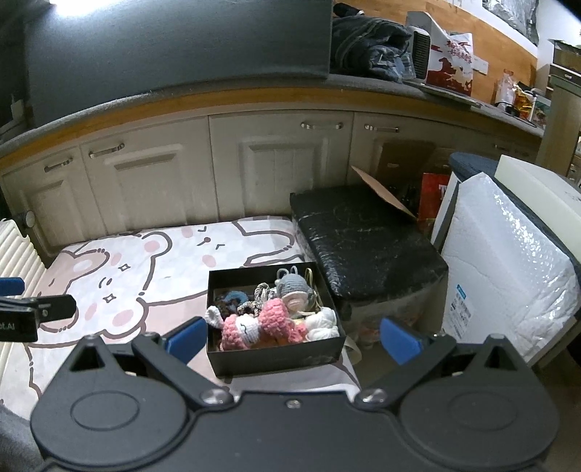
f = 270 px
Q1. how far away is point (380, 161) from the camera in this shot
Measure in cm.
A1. 72.4 cm

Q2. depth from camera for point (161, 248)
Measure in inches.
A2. 24.2 in

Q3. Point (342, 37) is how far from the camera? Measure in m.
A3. 0.580 m

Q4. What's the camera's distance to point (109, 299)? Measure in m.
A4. 0.470 m

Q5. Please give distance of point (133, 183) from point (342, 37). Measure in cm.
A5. 69.9 cm

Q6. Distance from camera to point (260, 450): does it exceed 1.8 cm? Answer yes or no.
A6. yes

